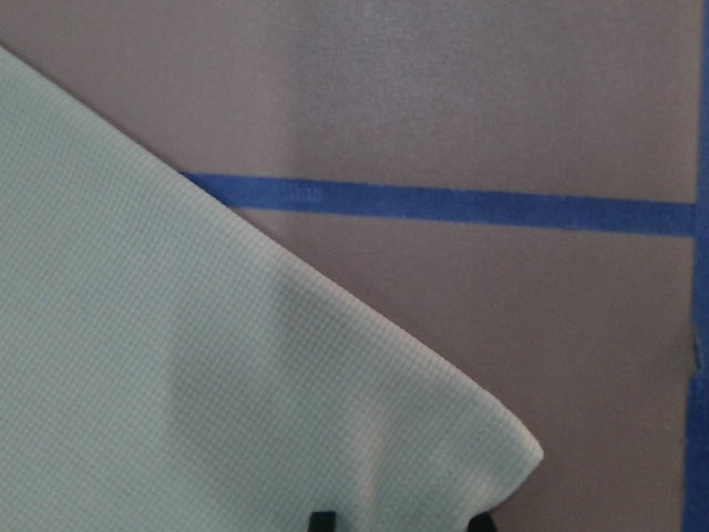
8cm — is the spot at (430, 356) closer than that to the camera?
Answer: Nope.
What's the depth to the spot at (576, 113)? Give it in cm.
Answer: 15.7cm.
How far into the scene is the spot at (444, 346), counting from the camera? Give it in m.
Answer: 0.155m.
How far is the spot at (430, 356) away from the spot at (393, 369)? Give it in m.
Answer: 0.012m.
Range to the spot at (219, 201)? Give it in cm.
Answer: 16.0cm.
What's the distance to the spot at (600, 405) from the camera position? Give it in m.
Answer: 0.152m.
